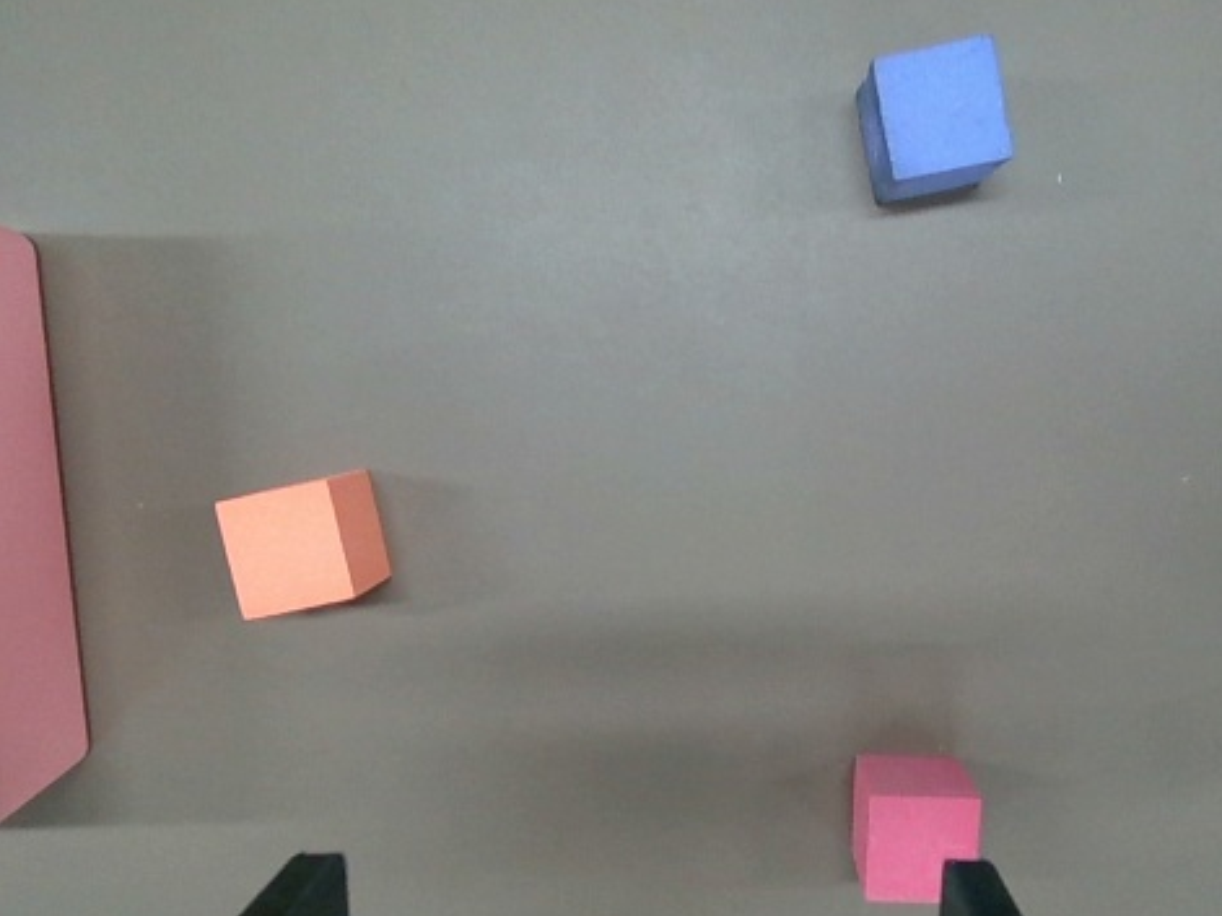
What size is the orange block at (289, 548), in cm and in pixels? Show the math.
Physical size ~ 7.6 cm
Edges: (230, 562), (379, 529)
Size in pixels = sqrt((379 - 230)**2 + (562 - 529)**2) = 153 px
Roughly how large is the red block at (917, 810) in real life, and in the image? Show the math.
Physical size ~ 7.5 cm
Edges: (917, 759), (917, 901)
Size in pixels = 901 - 759 = 142 px
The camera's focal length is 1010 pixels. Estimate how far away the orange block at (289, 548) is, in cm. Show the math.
Distance = focal length * physical size / size in pixels = 1010 * 7.6 / 153 = 50.2 cm
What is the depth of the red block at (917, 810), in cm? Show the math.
Distance = focal length * physical size / size in pixels = 1010 * 7.5 / 142 = 53.3 cm
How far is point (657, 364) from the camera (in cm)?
55.2
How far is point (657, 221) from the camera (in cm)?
54.3
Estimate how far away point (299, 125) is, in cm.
53.9
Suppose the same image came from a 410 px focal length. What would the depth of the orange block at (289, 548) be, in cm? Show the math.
Distance = focal length * physical size / size in pixels = 410 * 7.6 / 153 = 20.4 cm
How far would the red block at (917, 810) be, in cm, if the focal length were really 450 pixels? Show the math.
Distance = focal length * physical size / size in pixels = 450 * 7.5 / 142 = 23.8 cm
